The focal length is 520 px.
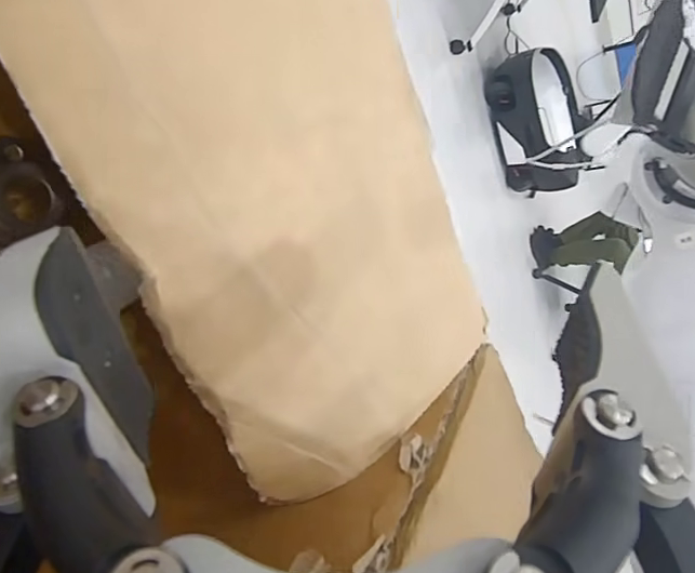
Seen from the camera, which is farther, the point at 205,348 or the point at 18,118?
the point at 18,118

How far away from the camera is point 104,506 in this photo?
6.6cm

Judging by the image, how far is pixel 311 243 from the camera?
6.43 inches

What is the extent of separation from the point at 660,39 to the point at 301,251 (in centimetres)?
18.7

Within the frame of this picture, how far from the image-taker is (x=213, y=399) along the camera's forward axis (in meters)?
0.152

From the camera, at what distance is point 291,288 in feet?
0.527

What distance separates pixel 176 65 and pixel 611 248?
3.166m

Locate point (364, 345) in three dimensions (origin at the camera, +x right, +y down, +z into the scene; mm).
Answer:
(6, 20, 181)

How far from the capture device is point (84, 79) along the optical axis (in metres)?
0.119

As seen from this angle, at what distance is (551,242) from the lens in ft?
10.014

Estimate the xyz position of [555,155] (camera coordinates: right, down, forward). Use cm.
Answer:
(103.4, -65.4, 253.6)

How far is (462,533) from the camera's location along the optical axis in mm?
182

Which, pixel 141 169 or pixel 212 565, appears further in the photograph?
pixel 141 169

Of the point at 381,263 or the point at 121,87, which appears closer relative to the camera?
the point at 121,87

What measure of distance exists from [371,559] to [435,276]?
9.9cm

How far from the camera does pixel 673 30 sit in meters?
0.222

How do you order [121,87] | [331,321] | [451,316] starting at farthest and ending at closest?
[451,316] → [331,321] → [121,87]

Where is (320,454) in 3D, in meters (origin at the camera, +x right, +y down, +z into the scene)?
(-0.009, 0.056, 0.176)

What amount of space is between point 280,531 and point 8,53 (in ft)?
0.530

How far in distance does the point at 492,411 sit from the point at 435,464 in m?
0.046

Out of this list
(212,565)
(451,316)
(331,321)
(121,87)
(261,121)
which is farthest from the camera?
(451,316)

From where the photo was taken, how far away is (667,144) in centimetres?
26.0

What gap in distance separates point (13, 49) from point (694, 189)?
0.350 metres
